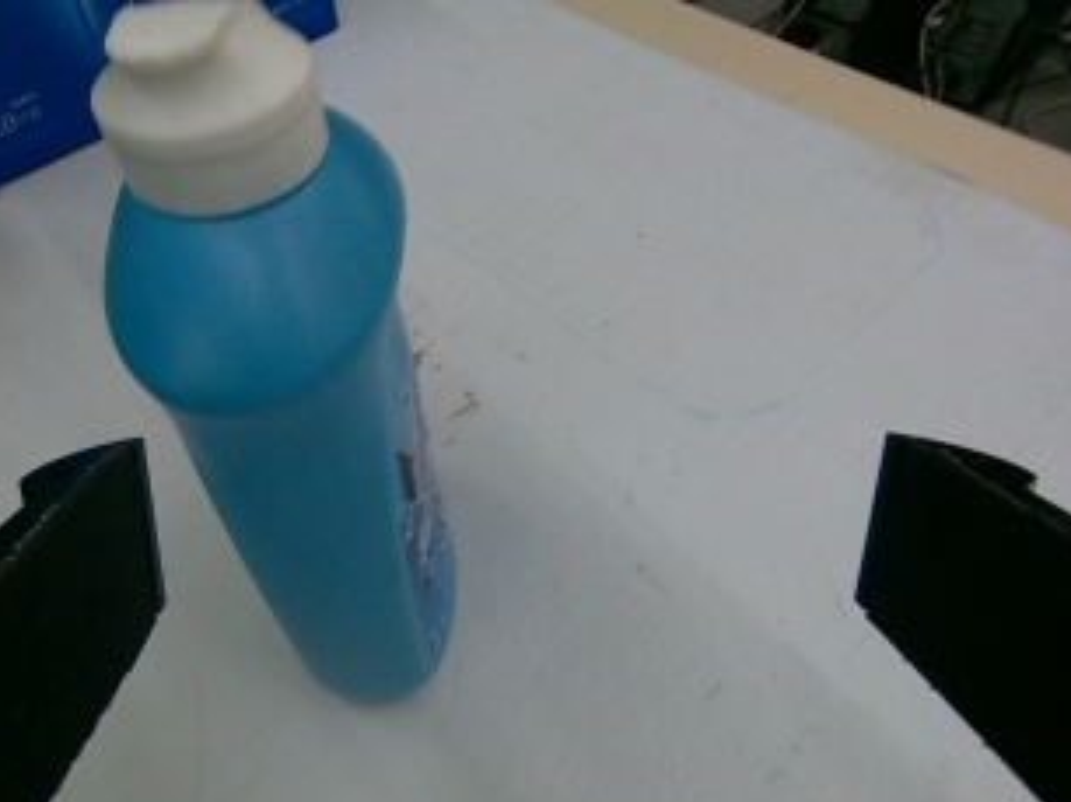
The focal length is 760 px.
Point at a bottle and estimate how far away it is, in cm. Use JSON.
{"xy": [260, 218], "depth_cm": 11.8}
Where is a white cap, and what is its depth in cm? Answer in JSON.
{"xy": [208, 106], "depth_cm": 10.7}
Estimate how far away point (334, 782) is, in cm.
22.4
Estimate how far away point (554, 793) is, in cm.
21.8
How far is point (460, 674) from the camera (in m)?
0.241
